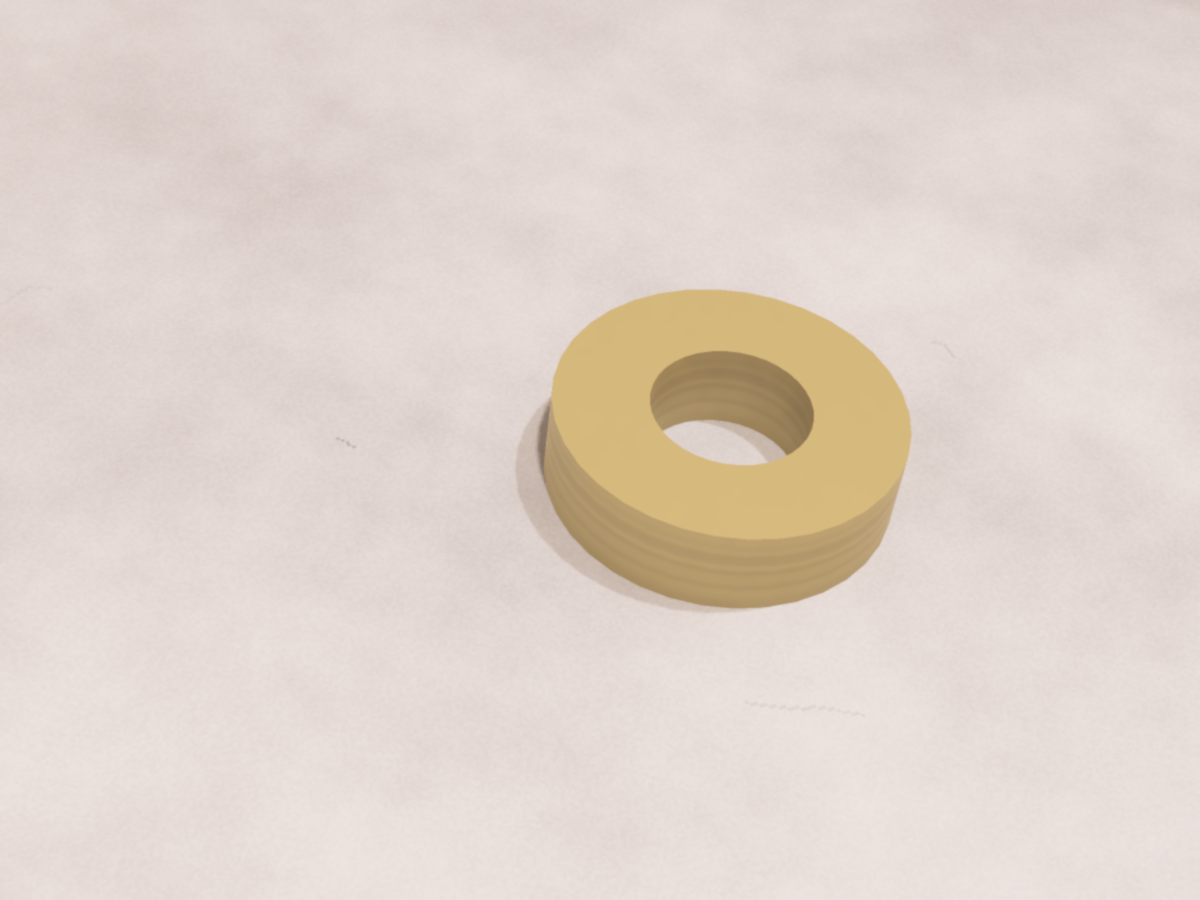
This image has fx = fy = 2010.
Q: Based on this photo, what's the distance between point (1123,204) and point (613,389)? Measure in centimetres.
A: Estimated: 16.0 centimetres.
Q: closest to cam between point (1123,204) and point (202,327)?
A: Pretty sure it's point (202,327).
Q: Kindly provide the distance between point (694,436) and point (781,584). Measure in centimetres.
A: ~4.7 centimetres
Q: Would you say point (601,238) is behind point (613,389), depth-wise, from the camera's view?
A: Yes.
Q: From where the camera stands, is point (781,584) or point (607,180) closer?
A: Point (781,584) is nearer.
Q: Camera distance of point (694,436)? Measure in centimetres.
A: Somewhere near 40.8 centimetres.
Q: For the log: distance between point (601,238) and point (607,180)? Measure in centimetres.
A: Looks like 2.2 centimetres.
